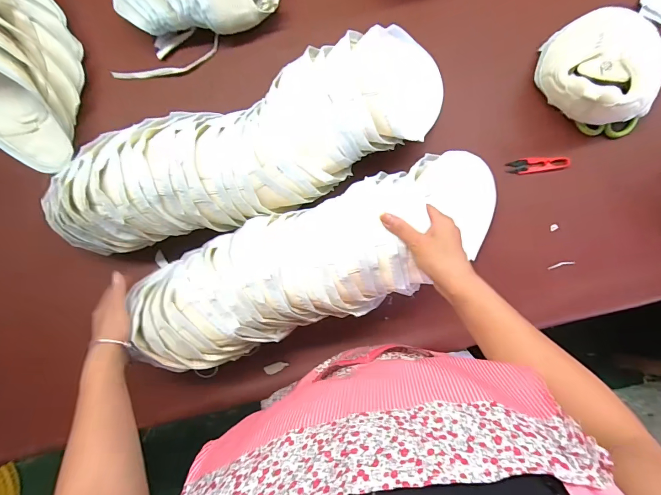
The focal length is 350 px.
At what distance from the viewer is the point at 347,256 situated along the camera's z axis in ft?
1.54

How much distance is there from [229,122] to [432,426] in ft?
1.53

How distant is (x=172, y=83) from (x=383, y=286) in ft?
1.99

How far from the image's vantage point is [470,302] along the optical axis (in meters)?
0.42

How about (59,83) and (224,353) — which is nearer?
(224,353)

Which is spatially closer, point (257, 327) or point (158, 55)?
point (257, 327)

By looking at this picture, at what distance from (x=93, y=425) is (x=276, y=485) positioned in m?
0.31

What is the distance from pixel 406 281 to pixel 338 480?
0.32m

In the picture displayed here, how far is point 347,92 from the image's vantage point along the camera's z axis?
1.604 feet

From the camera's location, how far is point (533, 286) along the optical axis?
1.995ft

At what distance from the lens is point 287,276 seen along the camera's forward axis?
477mm

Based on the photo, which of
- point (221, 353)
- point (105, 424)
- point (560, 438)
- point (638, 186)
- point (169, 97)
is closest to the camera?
point (560, 438)

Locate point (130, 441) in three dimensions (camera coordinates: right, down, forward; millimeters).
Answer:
(-244, 237, 428)

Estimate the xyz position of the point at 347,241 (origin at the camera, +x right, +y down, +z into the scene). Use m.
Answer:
(0.023, -0.008, 0.478)

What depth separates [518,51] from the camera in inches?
26.04

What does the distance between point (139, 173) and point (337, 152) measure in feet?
0.92

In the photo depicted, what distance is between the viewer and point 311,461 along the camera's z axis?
0.24 metres

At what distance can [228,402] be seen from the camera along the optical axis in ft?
2.02

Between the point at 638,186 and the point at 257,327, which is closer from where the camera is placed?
the point at 257,327

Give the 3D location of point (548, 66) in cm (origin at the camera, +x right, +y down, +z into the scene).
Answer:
(35.6, -29.5, 57.0)

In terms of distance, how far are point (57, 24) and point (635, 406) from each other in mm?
1701

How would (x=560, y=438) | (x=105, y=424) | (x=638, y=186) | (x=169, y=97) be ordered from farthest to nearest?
(x=169, y=97)
(x=638, y=186)
(x=105, y=424)
(x=560, y=438)

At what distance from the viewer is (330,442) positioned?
0.810 feet
